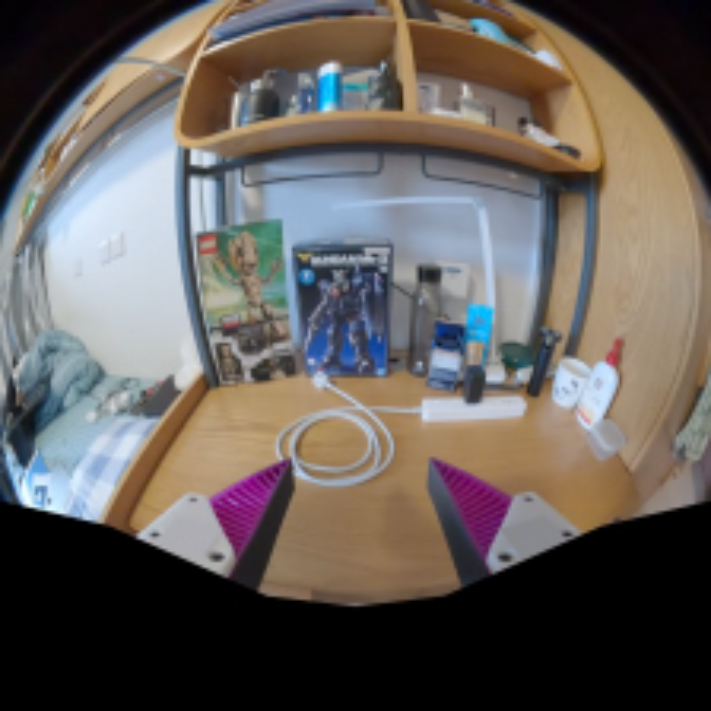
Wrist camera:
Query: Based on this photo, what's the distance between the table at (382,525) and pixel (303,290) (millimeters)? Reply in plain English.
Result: Around 444 mm, point to point.
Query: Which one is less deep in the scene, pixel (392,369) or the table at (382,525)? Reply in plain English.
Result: That would be the table at (382,525).
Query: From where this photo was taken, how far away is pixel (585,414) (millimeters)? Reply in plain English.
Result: 427 mm from the camera.
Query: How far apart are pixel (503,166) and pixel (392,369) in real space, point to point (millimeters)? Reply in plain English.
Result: It comes to 558 mm.
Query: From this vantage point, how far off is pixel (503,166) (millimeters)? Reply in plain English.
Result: It's about 428 mm away.
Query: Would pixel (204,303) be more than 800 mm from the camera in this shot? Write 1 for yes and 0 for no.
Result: 0
